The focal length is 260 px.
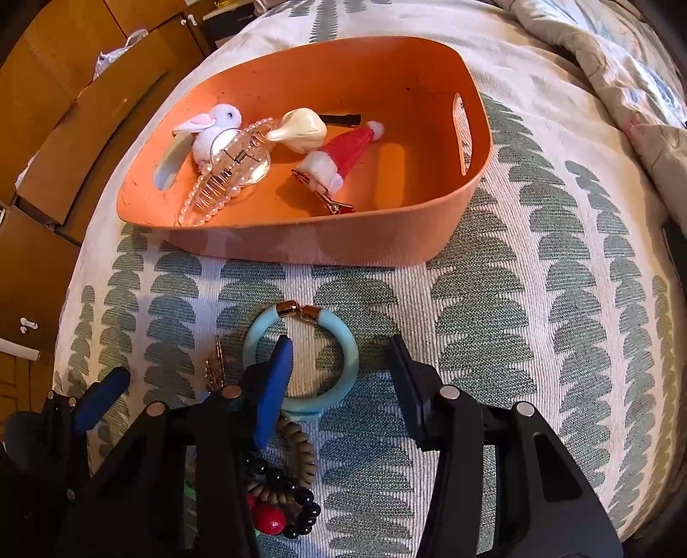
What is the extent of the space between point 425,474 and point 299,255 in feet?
0.404

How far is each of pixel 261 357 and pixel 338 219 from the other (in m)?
0.098

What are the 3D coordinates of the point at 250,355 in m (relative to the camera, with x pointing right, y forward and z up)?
(-0.048, 0.136, -0.044)

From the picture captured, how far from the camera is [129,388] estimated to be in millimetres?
135

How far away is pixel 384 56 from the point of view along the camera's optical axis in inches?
5.07

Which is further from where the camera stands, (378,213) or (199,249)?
(199,249)

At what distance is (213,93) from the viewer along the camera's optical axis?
6.36 inches

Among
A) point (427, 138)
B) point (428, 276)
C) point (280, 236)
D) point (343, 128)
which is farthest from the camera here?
point (343, 128)

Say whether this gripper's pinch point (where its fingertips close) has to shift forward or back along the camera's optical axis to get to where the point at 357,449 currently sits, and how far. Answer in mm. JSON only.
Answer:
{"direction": "back", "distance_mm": 20}

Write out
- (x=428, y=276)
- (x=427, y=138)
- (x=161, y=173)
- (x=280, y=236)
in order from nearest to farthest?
(x=280, y=236)
(x=428, y=276)
(x=427, y=138)
(x=161, y=173)

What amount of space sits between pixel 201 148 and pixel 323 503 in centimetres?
24.0

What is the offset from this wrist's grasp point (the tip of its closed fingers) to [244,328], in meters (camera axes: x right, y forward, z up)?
(-0.057, 0.018, 0.006)

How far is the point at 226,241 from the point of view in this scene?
0.348ft

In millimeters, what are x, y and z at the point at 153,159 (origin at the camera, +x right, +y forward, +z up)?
(-131, 142, 83)

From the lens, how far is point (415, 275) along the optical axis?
5.02 inches

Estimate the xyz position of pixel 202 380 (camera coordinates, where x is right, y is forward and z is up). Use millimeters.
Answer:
(-83, 138, -64)

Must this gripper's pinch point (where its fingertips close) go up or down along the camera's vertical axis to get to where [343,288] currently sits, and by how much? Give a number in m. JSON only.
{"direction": "up", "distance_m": 0.030}

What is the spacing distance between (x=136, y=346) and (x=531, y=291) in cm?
25.1

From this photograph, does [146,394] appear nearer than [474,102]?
No

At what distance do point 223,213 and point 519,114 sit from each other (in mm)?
245

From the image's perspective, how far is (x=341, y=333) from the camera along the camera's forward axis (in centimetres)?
12.5

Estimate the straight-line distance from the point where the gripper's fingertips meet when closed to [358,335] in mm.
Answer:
12

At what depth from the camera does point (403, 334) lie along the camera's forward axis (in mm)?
119

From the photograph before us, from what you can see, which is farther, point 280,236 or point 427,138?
point 427,138

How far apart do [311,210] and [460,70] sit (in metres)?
0.120

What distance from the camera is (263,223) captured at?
7.9cm

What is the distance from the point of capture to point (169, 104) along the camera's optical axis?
0.907 feet
